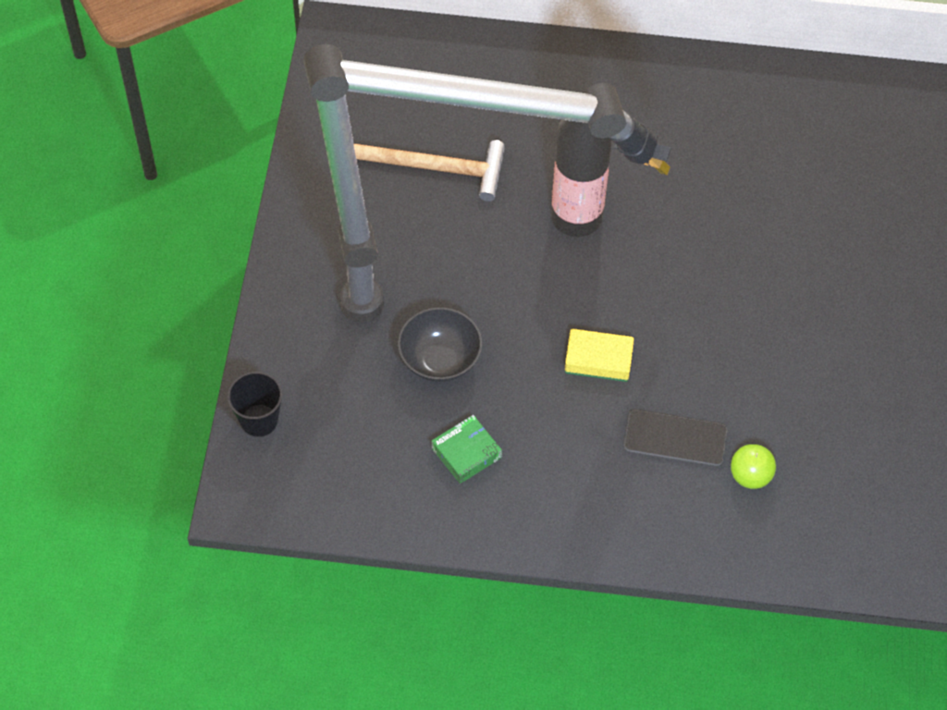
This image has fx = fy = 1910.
Operator: I'm wondering how far the bowl located at 439,344 is from the spot at 89,679. Roughly is fine.
Robot: 1.0 m
Operator: Checking: how far is the spot at 840,58 from my camera right now? Roughly is fine.
Robot: 3.4 m
Operator: At what distance from the camera does the bowl located at 439,344 appear? Roughly is fine.
Robot: 3.1 m
Operator: Depth estimate for the hammer located at 443,164, please. Roughly is fine.
Robot: 3.3 m
Operator: Tell me the distance from the camera to the sponge located at 599,355. Roughly is fine.
Robot: 3.1 m
Operator: I need the actual distance from the hammer located at 443,164 to the spot at 840,58, not the on-screen one. Roughly is fine.
Robot: 0.8 m
Operator: Find which of the spot at 134,555 and the spot at 439,447 lies farther from the camera.
Robot: the spot at 134,555
Operator: How far back from the lens is the bottle located at 579,179? Roughly is fine.
Robot: 3.1 m
